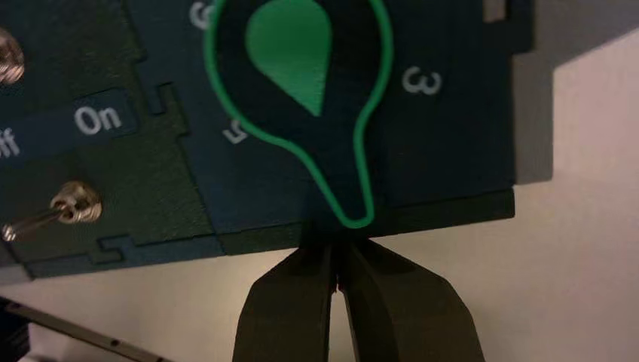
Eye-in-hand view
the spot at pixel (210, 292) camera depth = 239mm.
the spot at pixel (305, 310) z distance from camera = 72mm.
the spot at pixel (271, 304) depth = 74mm.
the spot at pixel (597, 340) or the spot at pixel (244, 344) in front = The spot at pixel (244, 344).
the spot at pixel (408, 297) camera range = 75mm.
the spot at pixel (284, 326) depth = 70mm.
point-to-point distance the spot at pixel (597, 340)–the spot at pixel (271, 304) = 230mm.
